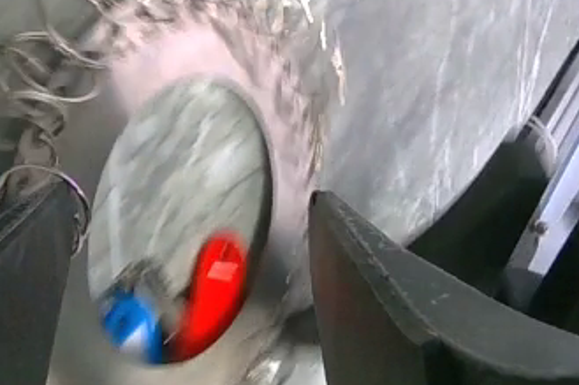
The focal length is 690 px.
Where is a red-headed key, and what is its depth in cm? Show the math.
Position in the image: (215, 294)
Opposite edges: (196, 355), (234, 234)
Apparent size = sqrt((234 - 196)**2 + (355 - 234)**2) = 127 px
Physical size ~ 4.2 cm
Depth = focal length * physical size / apparent size = 690 * 4.2 / 127 = 22.8 cm
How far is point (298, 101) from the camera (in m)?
0.253
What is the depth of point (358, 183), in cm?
30.4
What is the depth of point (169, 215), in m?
0.212
